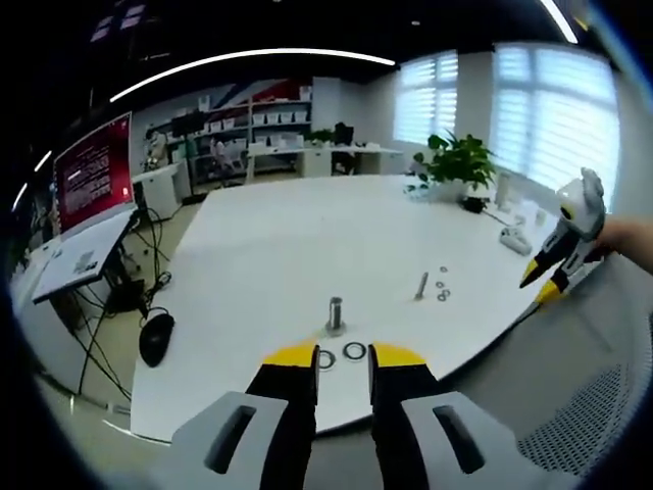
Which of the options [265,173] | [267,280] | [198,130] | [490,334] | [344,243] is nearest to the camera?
[490,334]

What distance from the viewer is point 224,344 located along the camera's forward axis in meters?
0.29

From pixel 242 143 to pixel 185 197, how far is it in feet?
6.62

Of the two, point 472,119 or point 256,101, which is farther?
point 256,101

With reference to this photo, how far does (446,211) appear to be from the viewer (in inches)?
33.47

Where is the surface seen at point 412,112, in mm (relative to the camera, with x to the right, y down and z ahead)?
(1370, -2564, 3317)

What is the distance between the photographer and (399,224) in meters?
0.71

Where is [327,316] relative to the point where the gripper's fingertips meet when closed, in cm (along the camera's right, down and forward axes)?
(-2.0, 6.8, 24.1)

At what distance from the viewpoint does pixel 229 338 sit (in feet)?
1.00

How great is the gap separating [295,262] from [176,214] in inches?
144.98

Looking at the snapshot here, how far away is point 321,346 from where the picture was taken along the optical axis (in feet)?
1.02

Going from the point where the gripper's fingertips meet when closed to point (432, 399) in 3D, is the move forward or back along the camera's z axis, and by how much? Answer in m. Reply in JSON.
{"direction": "back", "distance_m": 0.067}

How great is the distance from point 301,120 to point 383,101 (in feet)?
6.90

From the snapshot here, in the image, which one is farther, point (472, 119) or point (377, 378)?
point (472, 119)

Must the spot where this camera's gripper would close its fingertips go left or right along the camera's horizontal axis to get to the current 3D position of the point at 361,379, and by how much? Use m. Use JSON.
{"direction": "right", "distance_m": 0.033}

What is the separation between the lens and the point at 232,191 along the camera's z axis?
1.03m

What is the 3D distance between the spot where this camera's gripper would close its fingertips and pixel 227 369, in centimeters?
25.1

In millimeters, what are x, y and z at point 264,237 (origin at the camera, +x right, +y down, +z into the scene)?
(-220, -34, 605)

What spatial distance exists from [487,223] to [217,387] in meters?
1.04

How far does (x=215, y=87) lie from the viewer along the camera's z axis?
12.131ft

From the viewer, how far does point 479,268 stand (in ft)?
1.62

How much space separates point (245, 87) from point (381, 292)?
6090 millimetres

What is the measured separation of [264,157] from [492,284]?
5337 mm

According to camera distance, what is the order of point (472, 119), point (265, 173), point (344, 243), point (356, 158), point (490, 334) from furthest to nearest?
point (265, 173) → point (356, 158) → point (472, 119) → point (344, 243) → point (490, 334)

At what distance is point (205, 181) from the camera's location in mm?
3988

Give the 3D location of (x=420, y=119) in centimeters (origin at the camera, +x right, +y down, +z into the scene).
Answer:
(144.7, -230.8, 317.2)

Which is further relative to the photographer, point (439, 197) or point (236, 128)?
point (236, 128)
